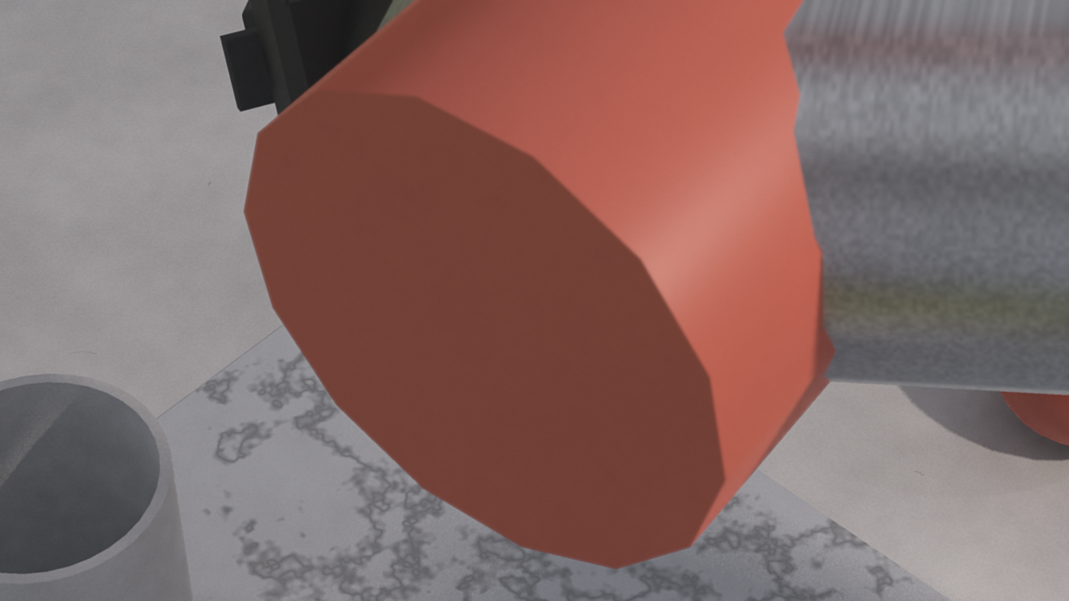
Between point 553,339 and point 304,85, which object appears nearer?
point 553,339

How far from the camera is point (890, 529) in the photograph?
715 millimetres

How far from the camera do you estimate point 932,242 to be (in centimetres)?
38.3

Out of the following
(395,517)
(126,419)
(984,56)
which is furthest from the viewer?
(395,517)

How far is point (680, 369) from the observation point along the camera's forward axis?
375 millimetres

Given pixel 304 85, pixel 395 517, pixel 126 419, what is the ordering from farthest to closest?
pixel 395 517
pixel 126 419
pixel 304 85

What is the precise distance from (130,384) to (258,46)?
21.3cm

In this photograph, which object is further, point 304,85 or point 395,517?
point 395,517

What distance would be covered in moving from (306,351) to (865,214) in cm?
11.3

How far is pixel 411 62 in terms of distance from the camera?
0.384 metres

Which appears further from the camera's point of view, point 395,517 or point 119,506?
point 395,517

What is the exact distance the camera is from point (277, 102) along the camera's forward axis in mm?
561

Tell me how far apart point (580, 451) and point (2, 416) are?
27.5 cm

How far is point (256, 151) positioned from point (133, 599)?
23.2 centimetres

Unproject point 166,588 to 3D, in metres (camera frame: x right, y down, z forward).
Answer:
(-0.096, 0.075, 0.624)

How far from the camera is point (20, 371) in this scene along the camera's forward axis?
753 mm

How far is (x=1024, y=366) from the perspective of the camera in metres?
0.397

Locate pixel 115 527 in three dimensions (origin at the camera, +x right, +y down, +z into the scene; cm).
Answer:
(-11.9, 6.4, 67.6)

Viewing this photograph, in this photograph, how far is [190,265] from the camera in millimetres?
786

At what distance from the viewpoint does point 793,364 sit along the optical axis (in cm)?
39.4

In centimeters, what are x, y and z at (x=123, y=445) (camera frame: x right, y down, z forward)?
(-11.1, 3.9, 64.4)

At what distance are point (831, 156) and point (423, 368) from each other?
84 mm

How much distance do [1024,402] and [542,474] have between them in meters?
0.332
